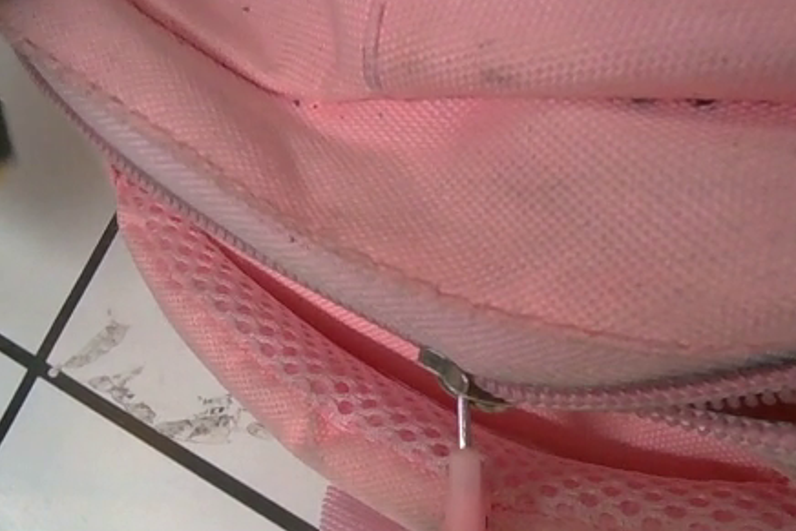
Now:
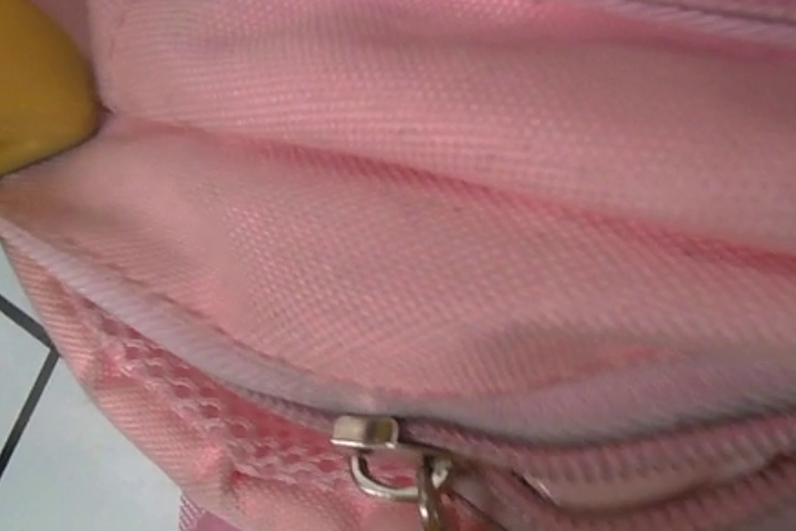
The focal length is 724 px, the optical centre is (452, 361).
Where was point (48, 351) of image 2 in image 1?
[25, 370]
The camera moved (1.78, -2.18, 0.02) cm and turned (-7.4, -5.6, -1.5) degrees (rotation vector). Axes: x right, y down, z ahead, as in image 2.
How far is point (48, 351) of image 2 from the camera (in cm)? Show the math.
In image 1: (25, 370)
Lens distortion: small
Corrected for the turn = (25, 370) rotated by (7.4, 5.6, 1.5) degrees = (114, 268)
Shift in y = 268 - 351 = -83 px
Pixels from centre = 268 - 361 = -93 px
Depth = (focal length × move down - pixels from centre × move ahead) / shift = (724 × (-2.18) - (-93) × 0.02) / (-83) = (-1578.32 - (-1.86)) / (-83) = -1576.46 / (-83) = 19.0 cm
